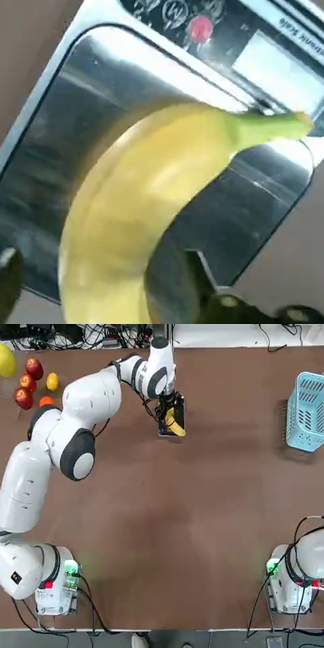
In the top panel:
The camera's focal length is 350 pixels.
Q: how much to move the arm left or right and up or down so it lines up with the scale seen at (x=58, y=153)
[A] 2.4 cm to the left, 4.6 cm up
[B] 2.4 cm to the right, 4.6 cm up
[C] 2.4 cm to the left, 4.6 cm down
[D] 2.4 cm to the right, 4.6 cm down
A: [A] 2.4 cm to the left, 4.6 cm up
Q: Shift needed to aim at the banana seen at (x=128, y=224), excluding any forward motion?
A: 1.2 cm to the right, 1.8 cm up
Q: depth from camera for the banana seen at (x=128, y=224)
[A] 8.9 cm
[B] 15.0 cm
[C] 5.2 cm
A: [B] 15.0 cm
